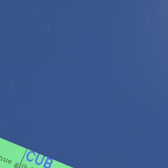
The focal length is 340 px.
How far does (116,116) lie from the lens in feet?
0.74

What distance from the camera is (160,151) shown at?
0.733 feet

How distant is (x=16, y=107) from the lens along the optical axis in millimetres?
226

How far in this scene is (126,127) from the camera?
0.23 m

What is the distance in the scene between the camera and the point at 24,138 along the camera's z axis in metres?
0.22

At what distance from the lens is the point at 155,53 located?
232mm

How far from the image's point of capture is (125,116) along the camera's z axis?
226mm

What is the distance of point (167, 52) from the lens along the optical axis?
23.2 cm

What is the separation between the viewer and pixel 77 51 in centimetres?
23.1
